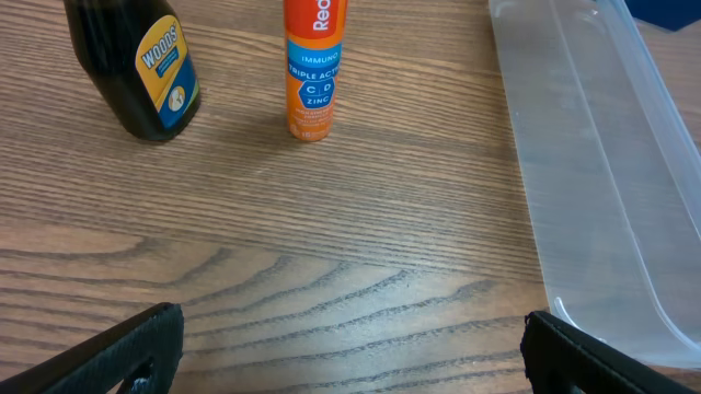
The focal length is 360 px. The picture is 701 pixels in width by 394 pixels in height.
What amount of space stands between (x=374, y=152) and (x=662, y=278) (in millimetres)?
185

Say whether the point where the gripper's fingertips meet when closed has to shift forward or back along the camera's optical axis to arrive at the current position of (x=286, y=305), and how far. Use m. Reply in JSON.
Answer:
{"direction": "forward", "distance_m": 0.077}

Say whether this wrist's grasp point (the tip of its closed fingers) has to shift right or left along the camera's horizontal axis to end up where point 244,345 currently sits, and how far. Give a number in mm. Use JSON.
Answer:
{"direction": "left", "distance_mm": 48}

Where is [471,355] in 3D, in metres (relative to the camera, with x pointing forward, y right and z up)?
(0.173, 0.058, -0.077)

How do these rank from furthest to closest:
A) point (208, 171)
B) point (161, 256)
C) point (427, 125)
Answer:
1. point (427, 125)
2. point (208, 171)
3. point (161, 256)

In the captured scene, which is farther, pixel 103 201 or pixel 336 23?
pixel 103 201

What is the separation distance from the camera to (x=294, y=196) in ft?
0.654

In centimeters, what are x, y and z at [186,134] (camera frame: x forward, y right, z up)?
(20.8, -9.7, 3.8)

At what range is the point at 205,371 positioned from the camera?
6.09 inches

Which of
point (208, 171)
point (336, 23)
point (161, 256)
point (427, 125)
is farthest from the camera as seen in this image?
point (427, 125)

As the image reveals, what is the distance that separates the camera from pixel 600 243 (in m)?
0.212

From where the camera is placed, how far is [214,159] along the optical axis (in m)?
0.203

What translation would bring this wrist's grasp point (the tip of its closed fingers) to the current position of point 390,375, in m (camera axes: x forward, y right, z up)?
(0.069, 0.019, -0.049)

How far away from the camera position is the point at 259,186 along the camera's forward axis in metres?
0.199

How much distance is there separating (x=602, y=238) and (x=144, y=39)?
0.268 m

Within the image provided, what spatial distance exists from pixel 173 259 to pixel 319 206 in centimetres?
7.8

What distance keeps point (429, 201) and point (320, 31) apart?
11.2 cm

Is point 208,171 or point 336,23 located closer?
point 336,23

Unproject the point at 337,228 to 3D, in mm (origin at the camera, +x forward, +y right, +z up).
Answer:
(194, -8, -16)

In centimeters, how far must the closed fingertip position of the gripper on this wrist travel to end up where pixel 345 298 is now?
8.4

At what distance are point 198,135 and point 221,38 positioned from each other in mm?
84

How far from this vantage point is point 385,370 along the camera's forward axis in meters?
0.164

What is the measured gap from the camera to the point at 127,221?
0.180 metres

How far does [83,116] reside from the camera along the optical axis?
0.205 meters

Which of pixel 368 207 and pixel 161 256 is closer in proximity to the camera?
pixel 161 256

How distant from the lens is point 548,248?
20.5cm
